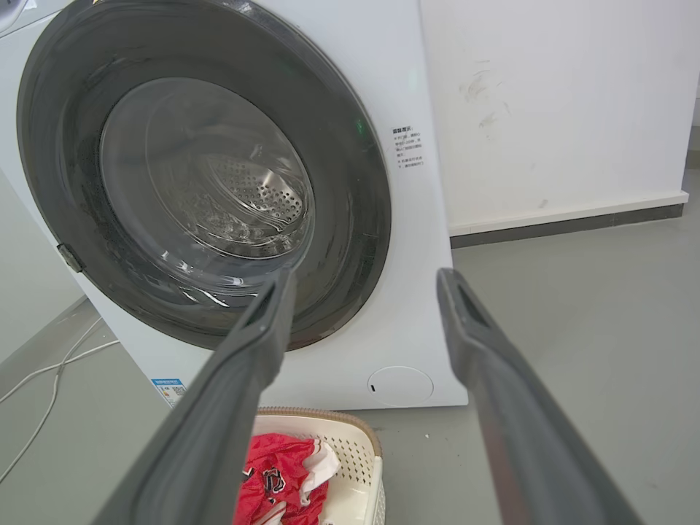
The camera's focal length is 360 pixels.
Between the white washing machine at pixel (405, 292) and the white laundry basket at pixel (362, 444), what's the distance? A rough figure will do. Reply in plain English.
The real-world distance between the white washing machine at pixel (405, 292) and the white laundry basket at pixel (362, 444) is approximately 24 centimetres.

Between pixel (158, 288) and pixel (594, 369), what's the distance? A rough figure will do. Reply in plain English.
The real-world distance between pixel (158, 288) and pixel (594, 369) is approximately 78 centimetres.

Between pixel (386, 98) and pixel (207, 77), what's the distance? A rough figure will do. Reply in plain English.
The real-world distance between pixel (386, 98) and pixel (207, 77) is approximately 19 centimetres.

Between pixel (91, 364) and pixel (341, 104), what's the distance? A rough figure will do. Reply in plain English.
The real-world distance between pixel (91, 364) and pixel (341, 104) is approximately 117 centimetres.

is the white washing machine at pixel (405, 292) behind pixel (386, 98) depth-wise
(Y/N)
Y

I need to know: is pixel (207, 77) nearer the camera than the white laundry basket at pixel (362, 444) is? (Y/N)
Y

